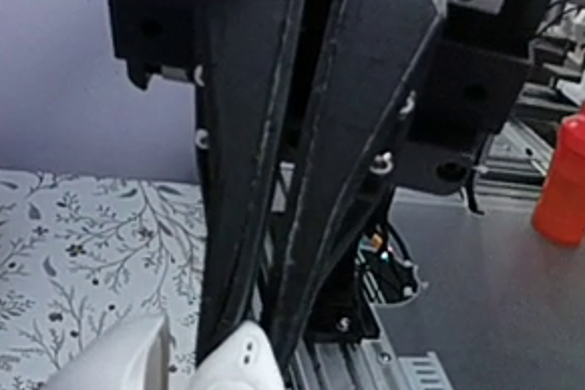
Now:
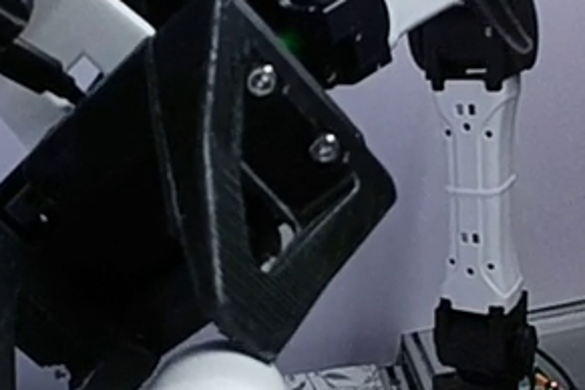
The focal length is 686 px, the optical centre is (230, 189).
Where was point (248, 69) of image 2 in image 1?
moved
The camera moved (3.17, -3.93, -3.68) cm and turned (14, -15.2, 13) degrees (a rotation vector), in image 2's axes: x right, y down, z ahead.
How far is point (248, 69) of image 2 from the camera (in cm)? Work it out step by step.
Same point in image 1: it moved, so can't triangulate
Estimated depth: about 14.1 cm
